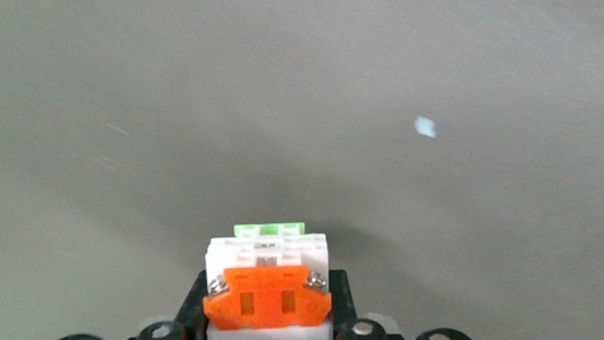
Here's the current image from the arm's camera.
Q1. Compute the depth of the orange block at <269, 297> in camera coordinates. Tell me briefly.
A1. Somewhere near 5.0 inches.

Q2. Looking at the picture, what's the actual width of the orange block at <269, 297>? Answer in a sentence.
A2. It measures about 0.7 inches.

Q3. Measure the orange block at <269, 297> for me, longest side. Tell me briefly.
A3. close to 1.5 inches

